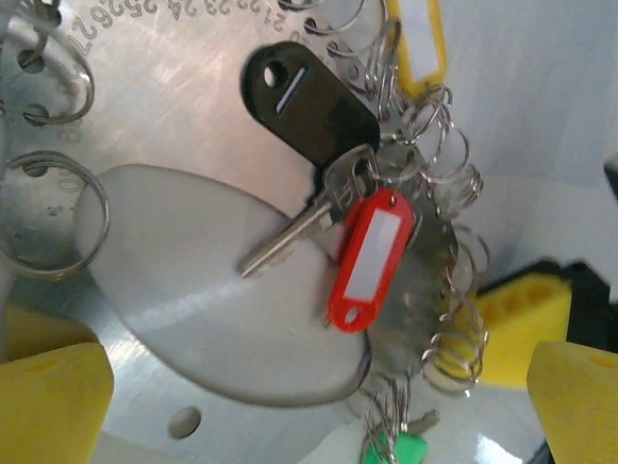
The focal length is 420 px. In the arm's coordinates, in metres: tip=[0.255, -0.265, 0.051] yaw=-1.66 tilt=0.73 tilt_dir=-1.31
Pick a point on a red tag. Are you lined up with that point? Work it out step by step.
Red tag: at (370, 257)
Going straight down, the gripper lands at: (243, 313)
Offset right in the image ≈ 0.041 m
Offset up in the image ≈ 0.009 m
Image right, in the arm's axes = (cos(yaw), sin(yaw)) = (cos(-1.66), sin(-1.66)) = (-0.089, -0.996)
Image up, in the arm's axes = (-sin(yaw), cos(yaw)) = (0.996, -0.089)
Move = offset right × image right + offset up × image up = 0.041 × (-0.089, -0.996) + 0.009 × (0.996, -0.089) = (0.005, -0.042) m
Goal = tip + move = (0.255, -0.265) + (0.005, -0.042) = (0.260, -0.307) m
Distance to move = √(0.005² + (-0.042)²) = 0.042 m
Lined up (within 0.02 m)? 0.042 ≥ 0.02, so no
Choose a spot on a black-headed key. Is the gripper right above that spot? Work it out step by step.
Black-headed key: at (307, 101)
Going straight down, the gripper lands at: (243, 313)
Offset right in the image ≈ 0.020 m
Offset up in the image ≈ 0.058 m
Image right, in the arm's axes = (cos(yaw), sin(yaw)) = (cos(-1.66), sin(-1.66)) = (-0.089, -0.996)
Image up, in the arm's axes = (-sin(yaw), cos(yaw)) = (0.996, -0.089)
Move = offset right × image right + offset up × image up = 0.020 × (-0.089, -0.996) + 0.058 × (0.996, -0.089) = (0.056, -0.025) m
Goal = tip + move = (0.255, -0.265) + (0.056, -0.025) = (0.311, -0.290) m
Distance to move = √(0.056² + (-0.025)²) = 0.061 m
Lined up (within 0.02 m)? 0.061 ≥ 0.02, so no
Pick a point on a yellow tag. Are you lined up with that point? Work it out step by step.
Yellow tag: at (413, 17)
Going straight down, the gripper lands at: (243, 313)
Offset right in the image ≈ 0.067 m
Offset up in the image ≈ 0.085 m
Image right, in the arm's axes = (cos(yaw), sin(yaw)) = (cos(-1.66), sin(-1.66)) = (-0.089, -0.996)
Image up, in the arm's axes = (-sin(yaw), cos(yaw)) = (0.996, -0.089)
Move = offset right × image right + offset up × image up = 0.067 × (-0.089, -0.996) + 0.085 × (0.996, -0.089) = (0.079, -0.074) m
Goal = tip + move = (0.255, -0.265) + (0.079, -0.074) = (0.334, -0.339) m
Distance to move = √(0.079² + (-0.074)²) = 0.108 m
Lined up (within 0.02 m)? 0.108 ≥ 0.02, so no
